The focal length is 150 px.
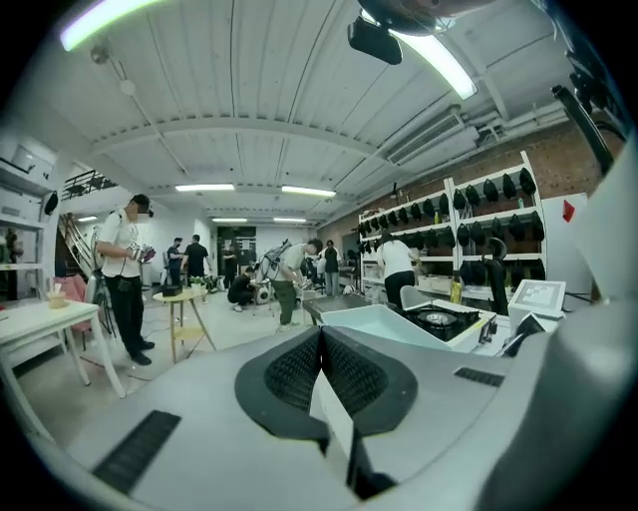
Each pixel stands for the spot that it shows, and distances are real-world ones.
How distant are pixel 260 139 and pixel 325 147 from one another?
42.65 inches

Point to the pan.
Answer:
(385, 323)

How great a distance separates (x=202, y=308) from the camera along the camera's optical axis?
9.092ft

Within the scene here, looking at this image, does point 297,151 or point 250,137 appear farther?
point 297,151

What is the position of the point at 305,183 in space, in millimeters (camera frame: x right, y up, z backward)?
(-323, 1777, -3610)

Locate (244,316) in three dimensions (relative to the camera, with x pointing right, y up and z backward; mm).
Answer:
(-1404, -1216, -2593)

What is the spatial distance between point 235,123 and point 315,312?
7.966 feet

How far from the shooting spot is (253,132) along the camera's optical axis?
1600 mm

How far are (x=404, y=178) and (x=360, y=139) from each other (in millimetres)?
1364

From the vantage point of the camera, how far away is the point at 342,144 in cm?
198.0

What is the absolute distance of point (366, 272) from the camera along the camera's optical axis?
127.32 inches

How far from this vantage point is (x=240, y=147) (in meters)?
2.07

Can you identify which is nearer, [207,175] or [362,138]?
[362,138]

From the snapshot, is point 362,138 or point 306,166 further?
point 306,166

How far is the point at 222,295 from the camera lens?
155.12 inches

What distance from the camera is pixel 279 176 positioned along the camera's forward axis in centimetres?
318.4

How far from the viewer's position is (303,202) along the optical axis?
4643 millimetres

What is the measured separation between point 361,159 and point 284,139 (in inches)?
58.82
